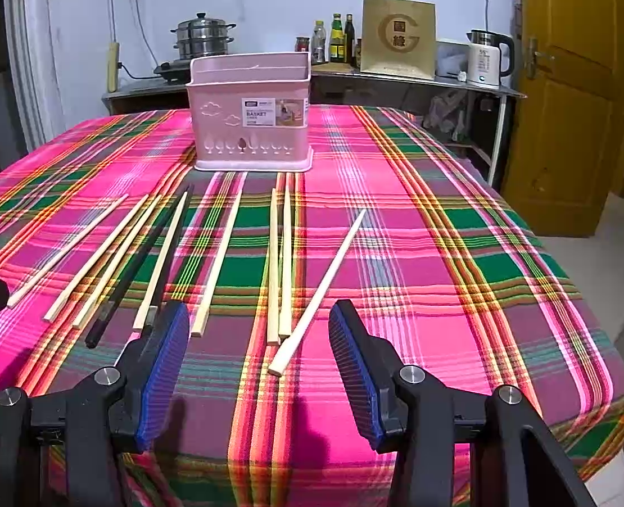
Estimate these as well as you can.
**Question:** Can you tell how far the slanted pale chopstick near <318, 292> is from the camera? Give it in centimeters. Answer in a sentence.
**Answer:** Seen from the camera, the slanted pale chopstick near <318, 292> lies at a depth of 23.0 cm.

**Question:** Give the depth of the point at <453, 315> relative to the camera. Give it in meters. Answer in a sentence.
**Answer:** The depth of the point at <453, 315> is 0.220 m.

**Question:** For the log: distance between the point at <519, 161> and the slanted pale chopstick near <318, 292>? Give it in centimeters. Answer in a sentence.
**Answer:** Measured point to point, the point at <519, 161> and the slanted pale chopstick near <318, 292> are 157.2 cm apart.

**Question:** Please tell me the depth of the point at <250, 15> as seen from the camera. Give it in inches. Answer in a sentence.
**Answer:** In this image, the depth of the point at <250, 15> is roughly 56.2 in.

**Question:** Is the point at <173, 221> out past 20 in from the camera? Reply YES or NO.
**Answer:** NO

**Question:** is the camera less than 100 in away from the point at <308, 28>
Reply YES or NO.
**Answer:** YES

